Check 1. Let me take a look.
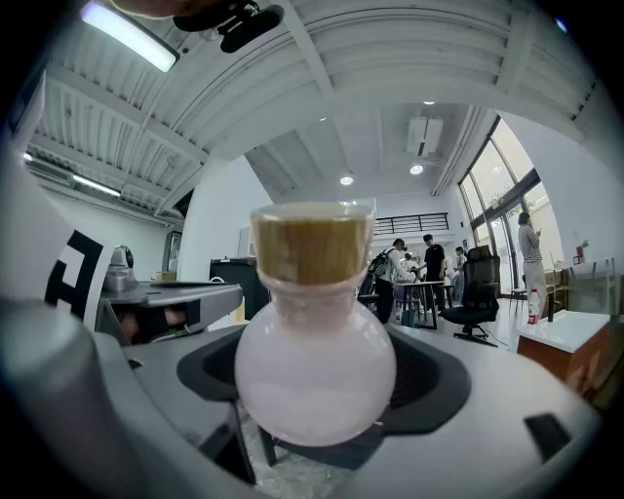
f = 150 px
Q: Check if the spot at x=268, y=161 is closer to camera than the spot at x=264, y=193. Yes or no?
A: No.
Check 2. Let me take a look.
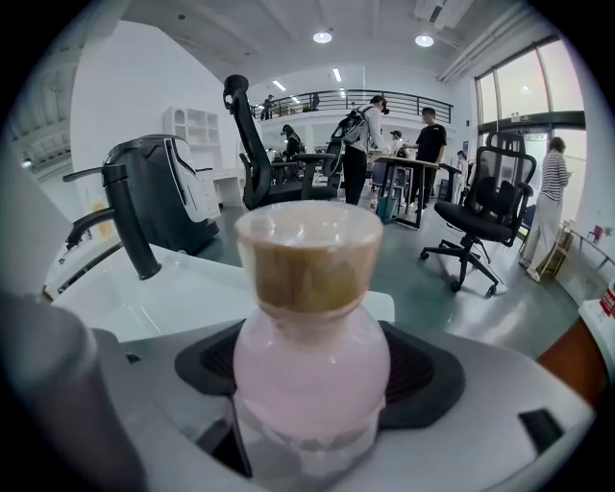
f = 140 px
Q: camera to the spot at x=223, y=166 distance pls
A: Approximately 7.6ft.
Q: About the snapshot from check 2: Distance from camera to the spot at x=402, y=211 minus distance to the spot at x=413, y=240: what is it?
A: Approximately 2.4ft.
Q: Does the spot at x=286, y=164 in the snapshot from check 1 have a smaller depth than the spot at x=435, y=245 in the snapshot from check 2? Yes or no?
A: No.
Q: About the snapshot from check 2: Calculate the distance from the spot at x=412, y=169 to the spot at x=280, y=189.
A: Approximately 5.8ft.
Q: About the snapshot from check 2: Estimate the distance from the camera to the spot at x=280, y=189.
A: Approximately 2.6ft.
